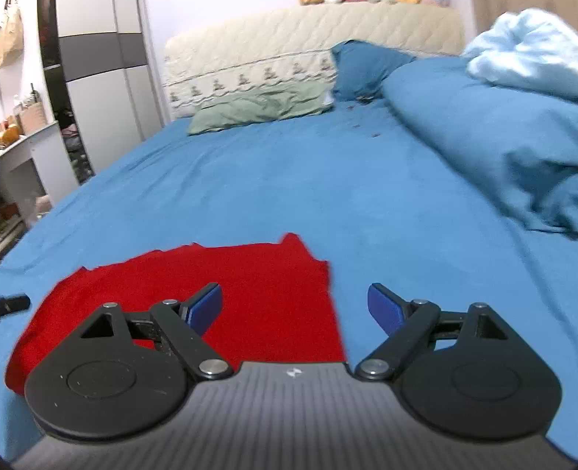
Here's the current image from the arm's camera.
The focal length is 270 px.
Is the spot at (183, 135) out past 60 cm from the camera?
Yes
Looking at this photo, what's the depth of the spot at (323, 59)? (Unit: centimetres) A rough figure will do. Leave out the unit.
125
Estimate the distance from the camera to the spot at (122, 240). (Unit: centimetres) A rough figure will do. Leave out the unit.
46
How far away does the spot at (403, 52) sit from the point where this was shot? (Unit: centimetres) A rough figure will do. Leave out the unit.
108
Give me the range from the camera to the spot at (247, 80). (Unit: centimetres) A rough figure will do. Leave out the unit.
139
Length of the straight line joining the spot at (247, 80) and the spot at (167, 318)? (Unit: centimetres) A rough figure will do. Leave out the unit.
161
